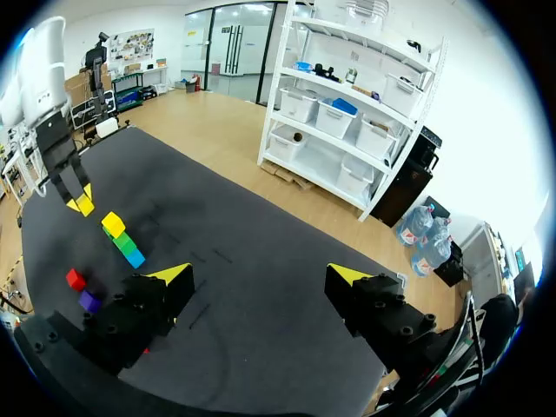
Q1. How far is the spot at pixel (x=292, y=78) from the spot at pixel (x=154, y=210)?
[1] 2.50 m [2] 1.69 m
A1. [2] 1.69 m

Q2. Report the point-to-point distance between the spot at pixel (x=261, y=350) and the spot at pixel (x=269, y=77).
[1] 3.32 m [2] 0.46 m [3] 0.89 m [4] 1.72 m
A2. [1] 3.32 m

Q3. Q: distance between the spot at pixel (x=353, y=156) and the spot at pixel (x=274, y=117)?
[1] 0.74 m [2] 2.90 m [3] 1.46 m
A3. [1] 0.74 m

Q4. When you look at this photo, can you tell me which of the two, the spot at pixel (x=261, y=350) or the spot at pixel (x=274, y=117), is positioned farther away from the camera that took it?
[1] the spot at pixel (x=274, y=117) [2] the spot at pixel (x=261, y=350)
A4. [1] the spot at pixel (x=274, y=117)

